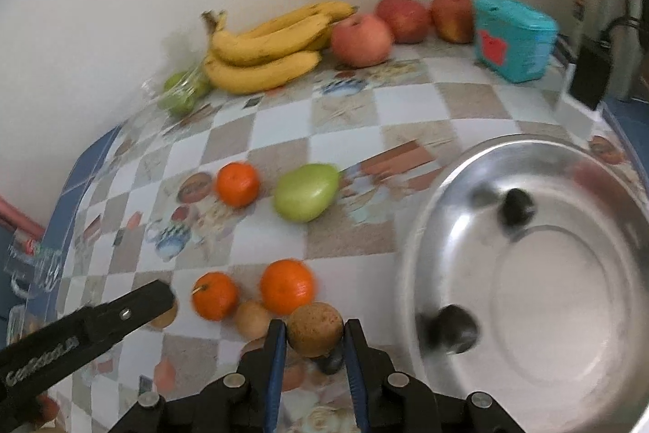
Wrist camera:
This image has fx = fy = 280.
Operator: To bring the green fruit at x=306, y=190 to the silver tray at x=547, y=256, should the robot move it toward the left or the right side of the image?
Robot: right
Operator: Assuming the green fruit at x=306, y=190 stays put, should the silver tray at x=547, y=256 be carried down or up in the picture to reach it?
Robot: up
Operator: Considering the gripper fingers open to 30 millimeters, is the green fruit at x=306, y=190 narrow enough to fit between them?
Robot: no
